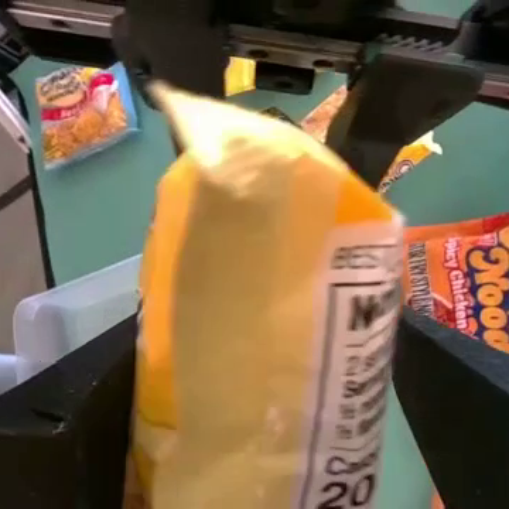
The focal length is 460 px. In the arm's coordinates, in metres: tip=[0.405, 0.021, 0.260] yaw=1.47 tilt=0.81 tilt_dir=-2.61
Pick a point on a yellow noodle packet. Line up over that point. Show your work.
Yellow noodle packet: at (270, 269)
Going straight down, the gripper lands at: (286, 330)
Error right in the picture ≈ 0.021 m (measured in the arm's xy plane; from this camera angle, the point appears left of the landing spot)
Error up in the picture ≈ 0.003 m
Picture right, in the arm's axes = (cos(yaw), sin(yaw)) = (cos(1.47), sin(1.47)) = (0.101, 0.995)
Picture up, in the arm's axes = (-sin(yaw), cos(yaw)) = (-0.995, 0.101)
Move = error right × picture right + error up × picture up = 0.021 × (0.101, 0.995) + 0.003 × (-0.995, 0.101) = (-0.001, 0.021) m
New position = tip + move = (0.405, 0.021) + (-0.001, 0.021) = (0.404, 0.042) m
Distance to move = √((-0.001)² + 0.021²) = 0.021 m
Lined up before moving (within 0.02 m)? 0.021 ≥ 0.02, so no
